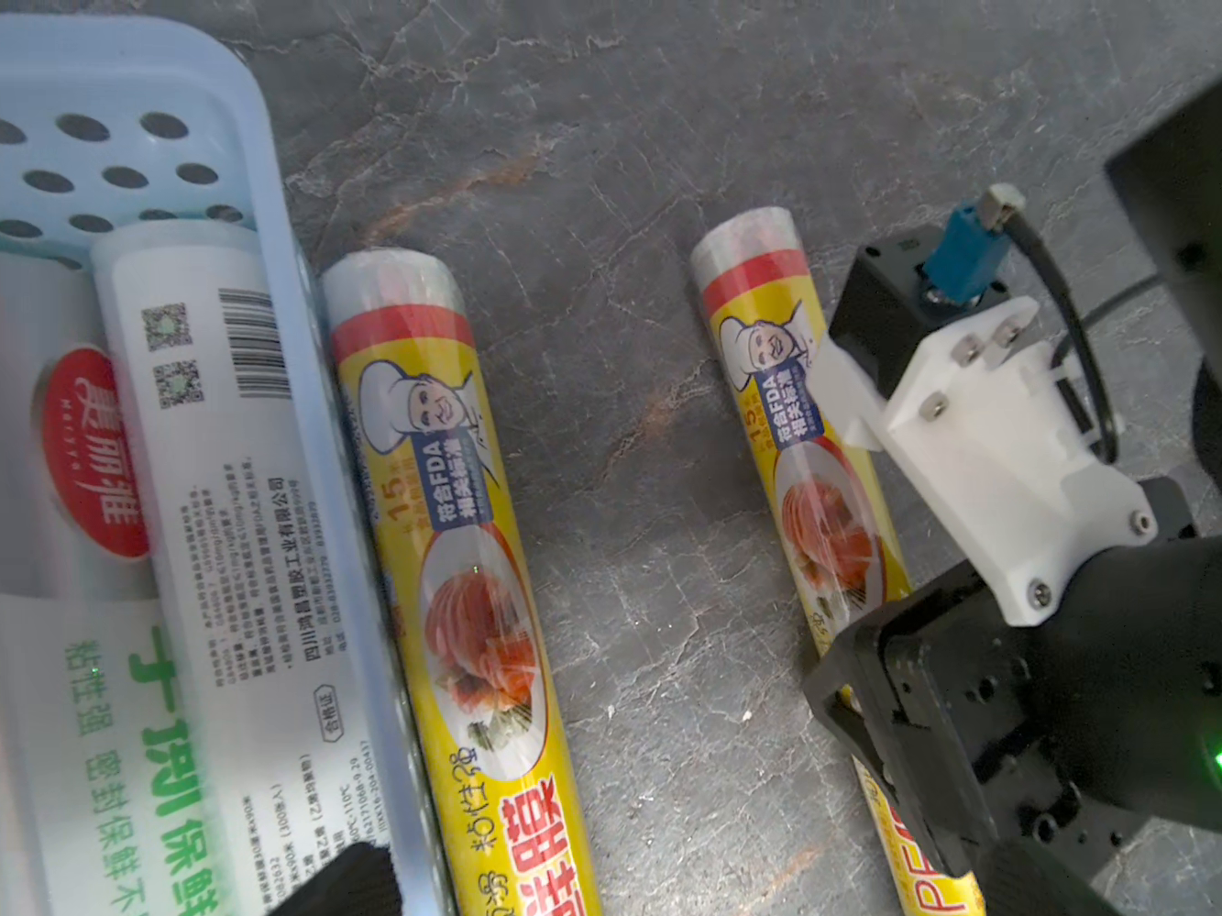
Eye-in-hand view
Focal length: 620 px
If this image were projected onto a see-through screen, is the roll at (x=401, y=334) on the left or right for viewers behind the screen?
Right.

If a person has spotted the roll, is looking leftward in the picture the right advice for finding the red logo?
Yes.

